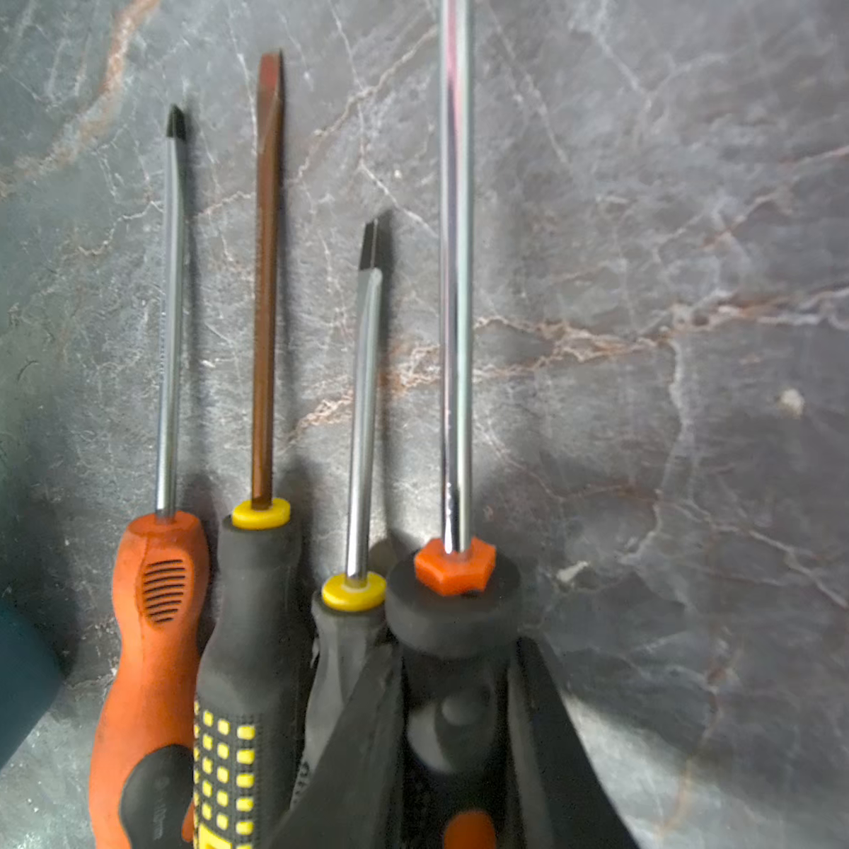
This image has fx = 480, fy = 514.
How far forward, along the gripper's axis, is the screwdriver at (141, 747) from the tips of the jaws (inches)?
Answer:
~0.5 in
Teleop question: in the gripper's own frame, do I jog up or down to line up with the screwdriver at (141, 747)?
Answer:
down
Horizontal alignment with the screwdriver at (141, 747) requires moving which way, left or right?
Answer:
left
